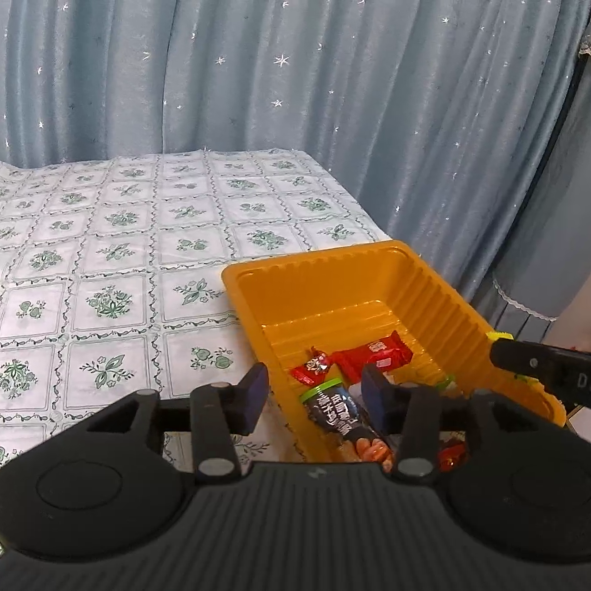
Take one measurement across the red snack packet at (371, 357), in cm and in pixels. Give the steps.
Real size ≈ 6.6 cm
Endpoints: (340, 369), (406, 345)
Size in the image = √((406 − 340)² + (369 − 345)²) = 70 px
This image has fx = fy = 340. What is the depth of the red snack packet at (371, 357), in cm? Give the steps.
Distance from the camera = focal length × real size ÷ size in the image = 340 × 6.6 ÷ 70 = 32.1 cm
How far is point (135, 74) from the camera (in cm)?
51.1
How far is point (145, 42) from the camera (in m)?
0.471
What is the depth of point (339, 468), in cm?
6.0
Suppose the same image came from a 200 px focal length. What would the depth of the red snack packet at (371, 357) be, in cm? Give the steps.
Distance from the camera = focal length × real size ÷ size in the image = 200 × 6.6 ÷ 70 = 18.9 cm
